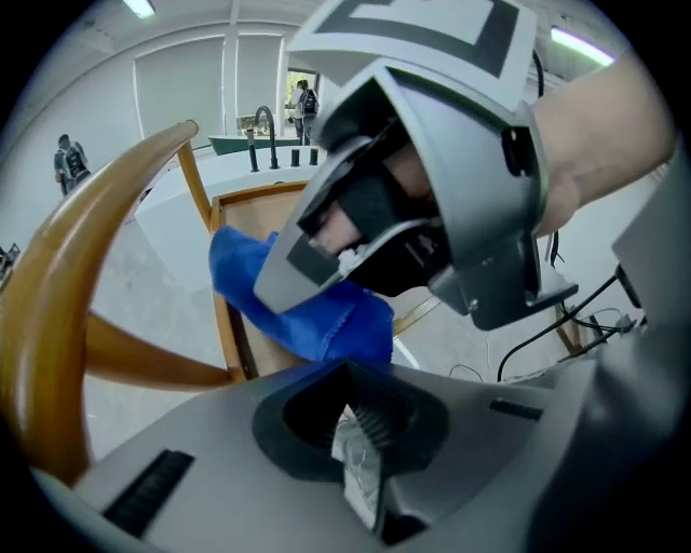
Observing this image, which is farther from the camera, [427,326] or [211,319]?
[427,326]

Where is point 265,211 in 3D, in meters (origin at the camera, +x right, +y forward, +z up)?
(-0.124, 0.230, 0.106)

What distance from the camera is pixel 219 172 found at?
605 mm

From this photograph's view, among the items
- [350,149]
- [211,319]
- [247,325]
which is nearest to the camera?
[350,149]

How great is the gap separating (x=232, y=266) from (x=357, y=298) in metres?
0.10

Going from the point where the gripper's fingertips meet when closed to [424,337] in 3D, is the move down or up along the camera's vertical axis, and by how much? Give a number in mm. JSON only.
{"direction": "down", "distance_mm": 290}

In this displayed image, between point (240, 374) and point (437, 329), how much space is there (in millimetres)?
1070

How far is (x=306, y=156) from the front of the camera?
84.1 centimetres

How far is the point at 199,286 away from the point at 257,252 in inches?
41.29

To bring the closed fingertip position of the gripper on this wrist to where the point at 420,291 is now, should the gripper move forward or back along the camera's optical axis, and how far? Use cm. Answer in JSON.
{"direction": "forward", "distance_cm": 8.2}

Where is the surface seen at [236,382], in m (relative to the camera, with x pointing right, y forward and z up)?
(-0.079, 0.095, -0.076)

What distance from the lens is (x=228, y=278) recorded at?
0.374ft

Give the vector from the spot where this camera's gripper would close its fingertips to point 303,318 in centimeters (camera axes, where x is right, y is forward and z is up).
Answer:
(-3.7, 0.4, 2.5)

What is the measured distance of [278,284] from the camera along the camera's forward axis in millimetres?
96

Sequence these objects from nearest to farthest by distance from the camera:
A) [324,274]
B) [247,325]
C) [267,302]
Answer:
[324,274] < [267,302] < [247,325]

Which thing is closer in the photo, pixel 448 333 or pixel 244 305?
pixel 244 305

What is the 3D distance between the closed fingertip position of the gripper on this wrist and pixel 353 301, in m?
0.04

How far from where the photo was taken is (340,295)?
0.12 metres

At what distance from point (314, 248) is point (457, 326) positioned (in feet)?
3.96

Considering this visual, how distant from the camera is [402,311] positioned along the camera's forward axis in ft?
0.56

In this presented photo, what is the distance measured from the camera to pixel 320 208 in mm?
68

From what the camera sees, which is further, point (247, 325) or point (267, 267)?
point (247, 325)

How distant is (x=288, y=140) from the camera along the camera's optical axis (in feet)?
5.57

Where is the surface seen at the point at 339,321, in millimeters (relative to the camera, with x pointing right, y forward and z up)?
(-3, 112, -30)

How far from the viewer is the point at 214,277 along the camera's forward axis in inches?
4.47

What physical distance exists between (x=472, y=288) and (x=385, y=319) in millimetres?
57

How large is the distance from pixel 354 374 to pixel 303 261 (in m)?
0.06
